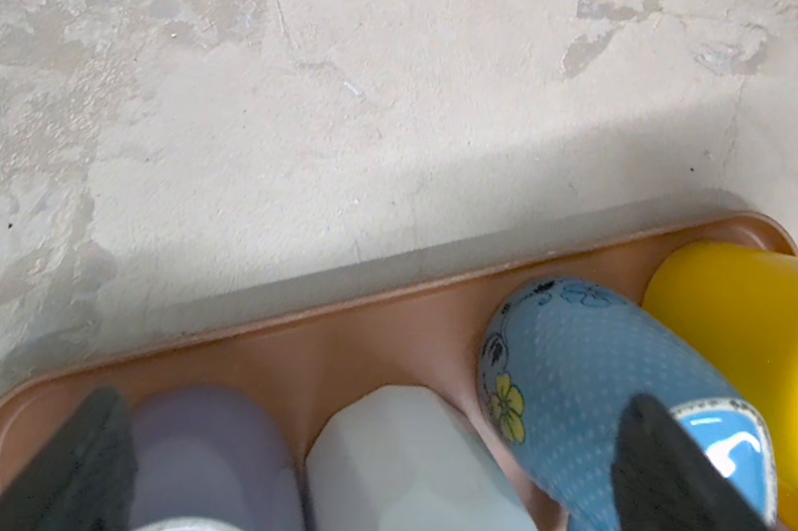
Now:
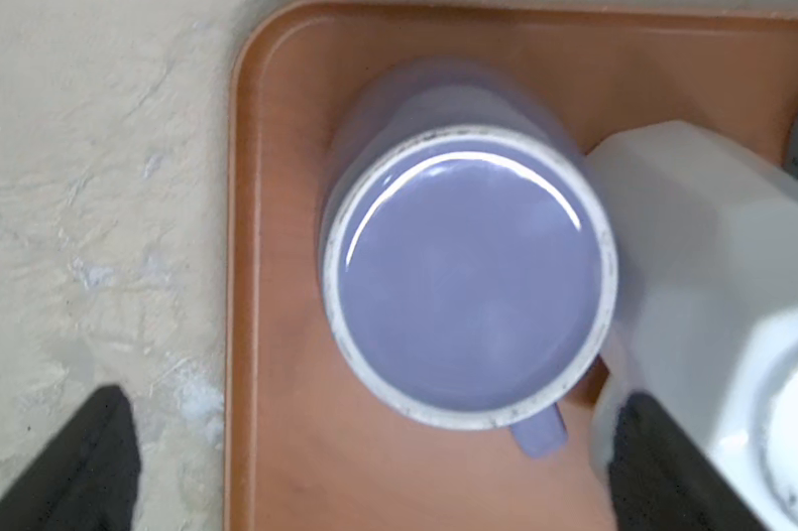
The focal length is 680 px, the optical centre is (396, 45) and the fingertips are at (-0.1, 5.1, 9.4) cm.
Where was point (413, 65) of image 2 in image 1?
[141, 411]
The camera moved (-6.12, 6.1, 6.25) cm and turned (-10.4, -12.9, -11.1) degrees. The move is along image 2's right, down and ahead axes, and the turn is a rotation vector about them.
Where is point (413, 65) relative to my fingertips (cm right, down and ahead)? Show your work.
In image 1: (141, 411)
Lens distortion: small, but non-square pixels can throw off triangulation
Depth ≈ 24.3 cm
Right of the camera = (x - centre x) * depth / focal length = (413 - 396) * 24.3 / 680 = 0.6 cm
Down from the camera = (y - centre y) * depth / focal length = (65 - 45) * 24.3 / 680 = 0.7 cm
From the fingertips = (right, down, depth) - fingertips = (0.6, 0.7, 24.3) - (-0.1, 5.1, 9.4) = (0.7, -4.4, 14.9) cm
Between the fingers? no
